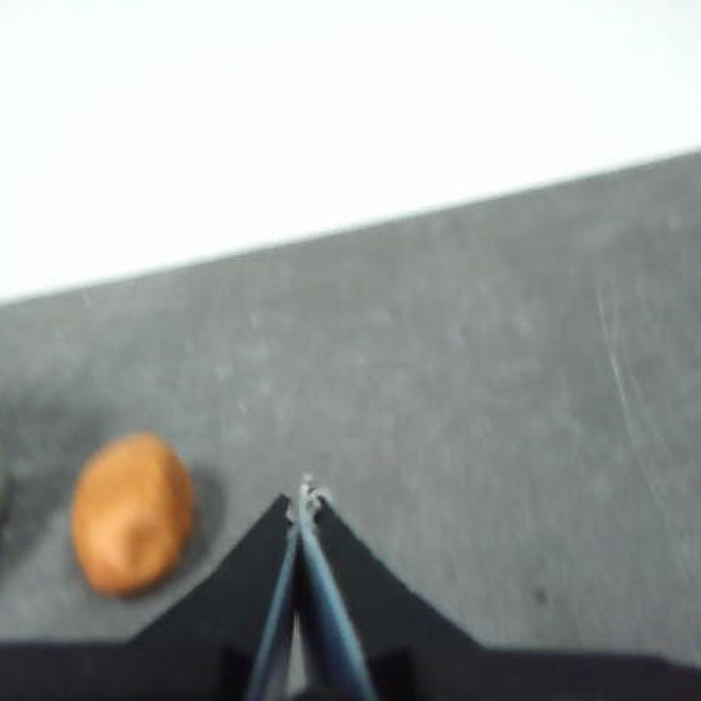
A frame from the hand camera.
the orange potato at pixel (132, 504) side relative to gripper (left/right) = left
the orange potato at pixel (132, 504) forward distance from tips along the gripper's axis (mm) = 184
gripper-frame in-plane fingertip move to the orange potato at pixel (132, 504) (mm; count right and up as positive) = (-85, -113)
